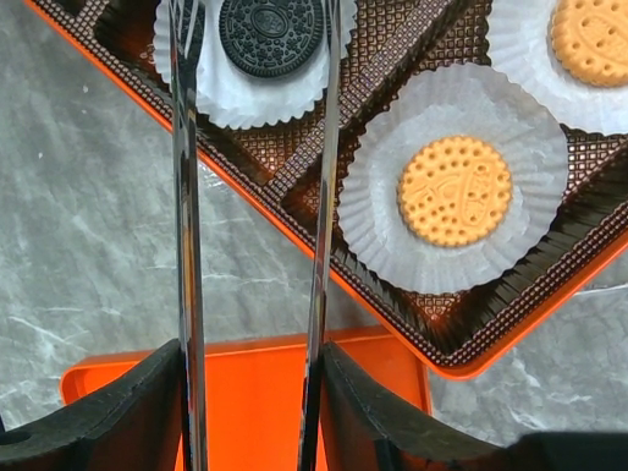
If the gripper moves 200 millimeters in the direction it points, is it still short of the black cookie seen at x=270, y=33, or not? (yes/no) No
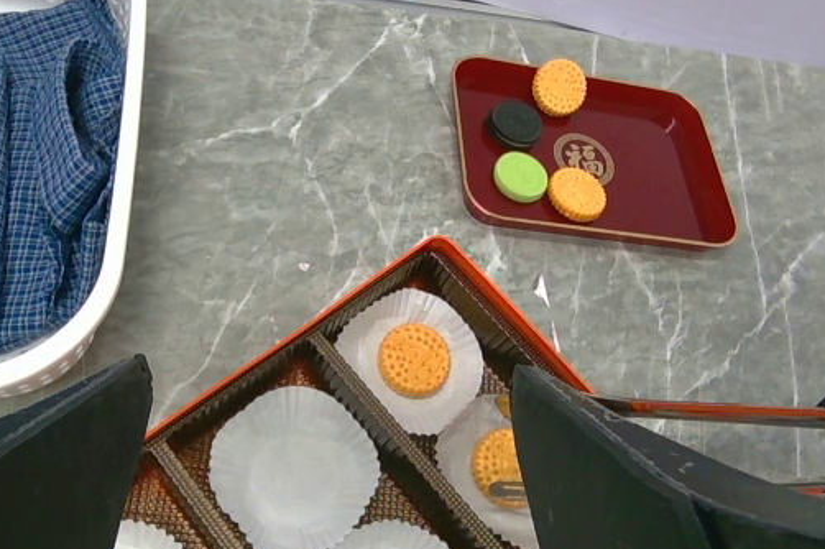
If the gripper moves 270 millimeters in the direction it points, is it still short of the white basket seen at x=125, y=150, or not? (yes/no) No
